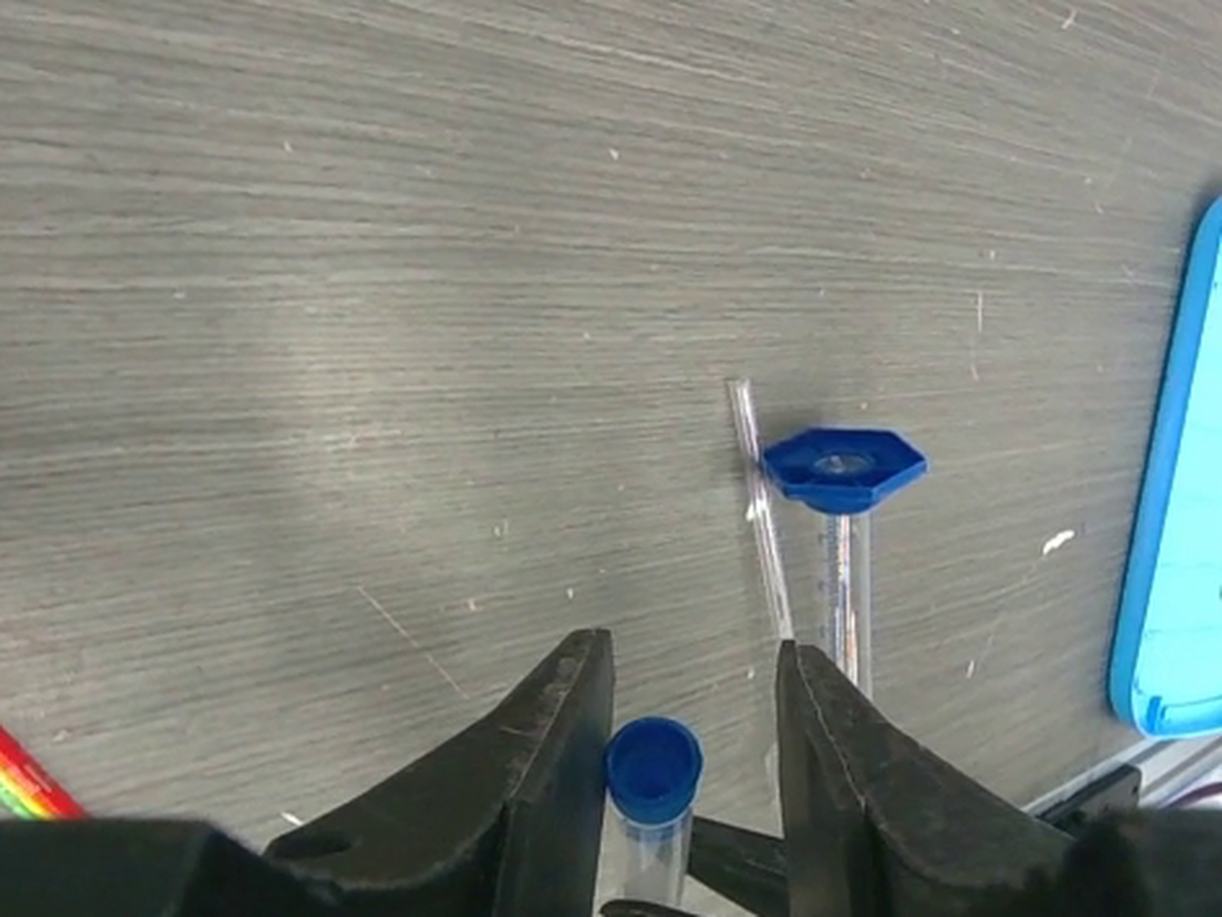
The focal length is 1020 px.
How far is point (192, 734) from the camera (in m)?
0.24
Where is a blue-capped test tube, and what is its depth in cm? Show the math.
Location: (656, 760)
Opposite edges: (617, 812), (692, 812)
Size in the image = 692 − 617 = 75 px
Actual size ≈ 1.0 cm
Distance = focal length × actual size / size in the image = 1020 × 1.0 / 75 = 13.6 cm
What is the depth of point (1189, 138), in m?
0.55
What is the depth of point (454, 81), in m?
0.26
